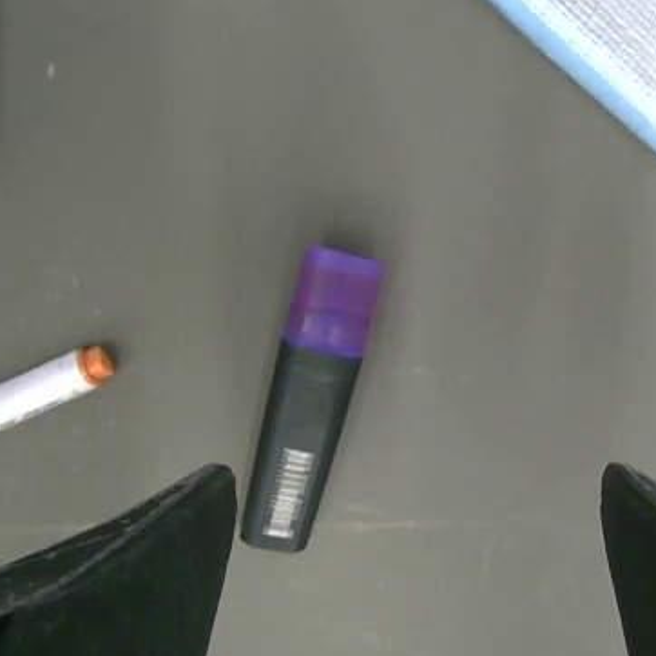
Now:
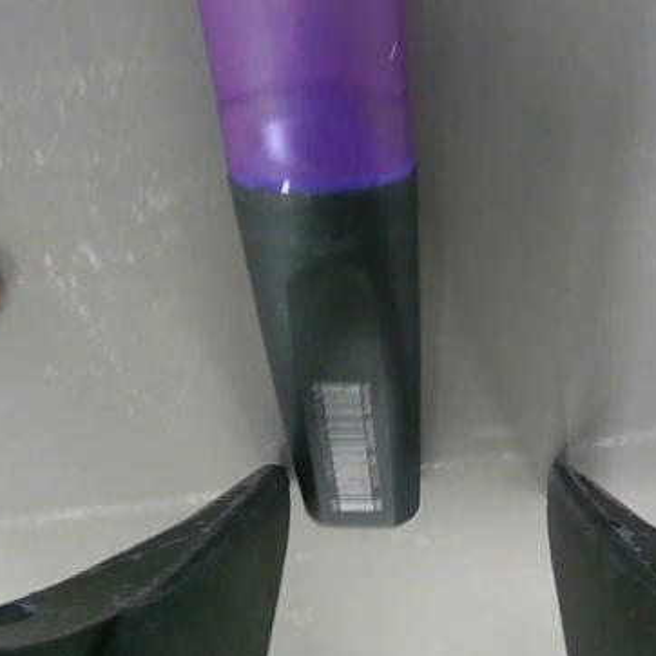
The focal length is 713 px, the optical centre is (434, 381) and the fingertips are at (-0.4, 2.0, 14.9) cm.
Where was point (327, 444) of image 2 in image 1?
[278, 486]
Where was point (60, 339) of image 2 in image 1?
[131, 406]
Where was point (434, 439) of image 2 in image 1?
[322, 507]
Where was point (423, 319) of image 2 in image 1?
[342, 431]
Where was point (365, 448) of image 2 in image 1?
[297, 493]
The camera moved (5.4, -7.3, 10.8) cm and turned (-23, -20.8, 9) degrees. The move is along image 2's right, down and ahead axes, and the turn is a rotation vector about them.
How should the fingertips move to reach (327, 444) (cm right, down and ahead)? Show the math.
Same point in image 1: (278, 486)
Lens distortion: small
Without the rotation = (278, 486) rotated by (23, 20.8, -9) degrees = (537, 196)
Disparity in y = 196 - 444 = -248 px
Pixels from centre = 196 - 381 = -185 px
Depth = (focal length * move down - pixels from centre * move ahead) / disparity = (713 * (-7.3) - (-185) * 10.8) / (-248) = (-5204.9 - (-1998)) / (-248) = -3206.9 / (-248) = 12.9 cm
Right of the camera = (x - centre x) * depth / focal length = (327 - 434) * 12.9 / 713 = -1.9 cm
Down from the camera = (y - centre y) * depth / focal length = (444 - 381) * 12.9 / 713 = 1.1 cm
Offset = (right, down, depth) - fingertips = (-1.9, 1.1, 12.9) - (-0.4, 2.0, 14.9) = (-1.5, -0.9, -2.0) cm
If I closed now, would that point be between the fingertips? no
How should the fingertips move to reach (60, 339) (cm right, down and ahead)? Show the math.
Same point in image 1: (131, 406)
Lens distortion: small
Without the rotation = (131, 406) rotated by (23, 20.8, -9) degrees = (384, 143)
Disparity in x = 384 - 60 = 324 px
Pixels from centre = 384 - 434 = -50 px
Depth = (focal length * move right - pixels from centre * move ahead) / disparity = (713 * 5.4 - (-50) * 10.8) / 324 = (3850.2 - (-540)) / 324 = 4390.2 / 324 = 13.5 cm
Right of the camera = (x - centre x) * depth / focal length = (60 - 434) * 13.5 / 713 = -7.1 cm
Down from the camera = (y - centre y) * depth / focal length = (339 - 381) * 13.5 / 713 = -0.8 cm
Offset = (right, down, depth) - fingertips = (-7.1, -0.8, 13.5) - (-0.4, 2.0, 14.9) = (-6.7, -2.8, -1.4) cm
If I closed now, would that point be between the fingertips? no
